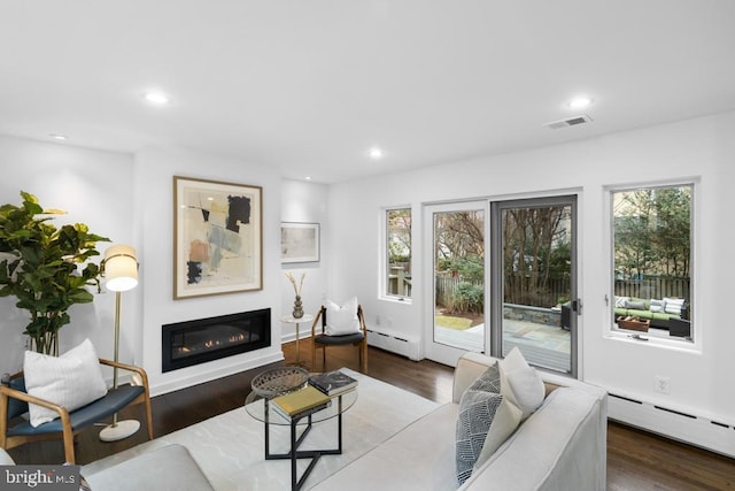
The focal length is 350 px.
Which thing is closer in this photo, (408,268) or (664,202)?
(664,202)

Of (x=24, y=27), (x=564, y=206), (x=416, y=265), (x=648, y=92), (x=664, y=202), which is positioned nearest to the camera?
(x=24, y=27)

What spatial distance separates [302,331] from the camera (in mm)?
5492

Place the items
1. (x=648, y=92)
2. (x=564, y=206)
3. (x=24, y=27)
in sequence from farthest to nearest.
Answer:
(x=564, y=206) > (x=648, y=92) > (x=24, y=27)

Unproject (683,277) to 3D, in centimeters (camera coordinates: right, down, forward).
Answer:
(261, 27, 286)

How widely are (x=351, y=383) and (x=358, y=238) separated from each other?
3.04 m

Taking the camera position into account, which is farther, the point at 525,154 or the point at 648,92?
the point at 525,154

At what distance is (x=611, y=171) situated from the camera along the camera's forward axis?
304cm

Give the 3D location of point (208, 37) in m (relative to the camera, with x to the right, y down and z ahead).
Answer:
(-0.75, -0.98, 1.64)

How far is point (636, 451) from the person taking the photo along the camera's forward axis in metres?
2.55

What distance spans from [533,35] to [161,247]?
3.61 metres

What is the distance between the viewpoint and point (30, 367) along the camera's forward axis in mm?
2211

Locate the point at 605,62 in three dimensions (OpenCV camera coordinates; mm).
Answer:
(1281, -981, 1862)

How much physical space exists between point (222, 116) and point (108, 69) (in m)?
0.81

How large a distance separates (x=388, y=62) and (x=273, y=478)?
2622 millimetres

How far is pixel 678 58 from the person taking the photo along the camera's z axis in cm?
182

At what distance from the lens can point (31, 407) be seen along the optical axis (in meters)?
2.16

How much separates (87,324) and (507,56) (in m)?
4.38

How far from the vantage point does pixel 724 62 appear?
1.87 m

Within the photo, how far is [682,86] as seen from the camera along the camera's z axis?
214 centimetres

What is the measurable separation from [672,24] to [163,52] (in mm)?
2401

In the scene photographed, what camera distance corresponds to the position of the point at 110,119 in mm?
2717
